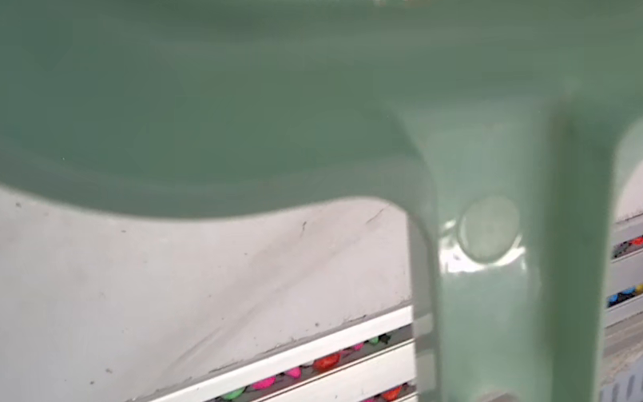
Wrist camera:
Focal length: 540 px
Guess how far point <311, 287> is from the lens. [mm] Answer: around 191 millimetres
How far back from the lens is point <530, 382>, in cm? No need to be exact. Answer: around 8 centimetres
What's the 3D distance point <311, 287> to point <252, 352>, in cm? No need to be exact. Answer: around 3 centimetres
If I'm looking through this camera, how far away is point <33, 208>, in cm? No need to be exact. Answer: around 16 centimetres
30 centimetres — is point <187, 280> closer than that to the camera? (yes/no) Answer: yes
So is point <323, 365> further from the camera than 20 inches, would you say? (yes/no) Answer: no
